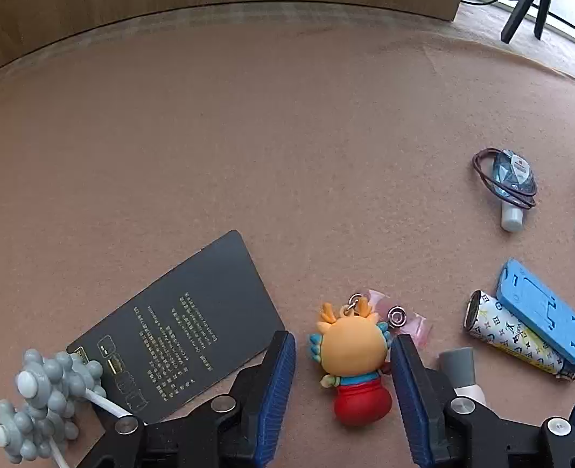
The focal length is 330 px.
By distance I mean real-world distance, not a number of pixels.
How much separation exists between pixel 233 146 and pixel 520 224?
166mm

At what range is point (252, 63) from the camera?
20.9cm

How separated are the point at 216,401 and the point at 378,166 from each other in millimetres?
143

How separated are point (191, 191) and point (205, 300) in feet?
0.184

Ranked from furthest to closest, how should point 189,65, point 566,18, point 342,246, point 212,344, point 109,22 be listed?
point 566,18 > point 109,22 > point 189,65 > point 342,246 > point 212,344

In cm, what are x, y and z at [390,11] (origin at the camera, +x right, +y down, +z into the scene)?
(9.6, -23.5, 27.7)

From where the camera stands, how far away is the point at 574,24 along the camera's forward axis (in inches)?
15.14

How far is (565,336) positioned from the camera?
119 millimetres

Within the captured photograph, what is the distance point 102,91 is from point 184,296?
0.166m

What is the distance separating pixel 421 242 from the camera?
0.508 ft

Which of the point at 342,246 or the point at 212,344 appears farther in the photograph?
the point at 342,246

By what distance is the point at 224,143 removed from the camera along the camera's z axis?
0.174m

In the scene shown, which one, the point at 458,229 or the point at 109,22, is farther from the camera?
the point at 109,22

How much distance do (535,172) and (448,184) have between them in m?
0.088

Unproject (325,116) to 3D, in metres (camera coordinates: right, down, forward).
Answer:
(0.021, -0.070, 0.188)

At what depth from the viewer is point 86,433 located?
0.344ft

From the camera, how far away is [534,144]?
0.665 ft

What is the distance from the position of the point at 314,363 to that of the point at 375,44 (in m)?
0.241

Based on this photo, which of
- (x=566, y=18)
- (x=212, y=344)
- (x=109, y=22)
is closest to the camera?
(x=212, y=344)

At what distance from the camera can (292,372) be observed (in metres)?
0.110

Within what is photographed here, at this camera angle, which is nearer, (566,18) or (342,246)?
(342,246)

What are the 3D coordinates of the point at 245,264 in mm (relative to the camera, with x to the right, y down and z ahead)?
(-18, 13, 141)

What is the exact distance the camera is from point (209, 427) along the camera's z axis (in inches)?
2.76
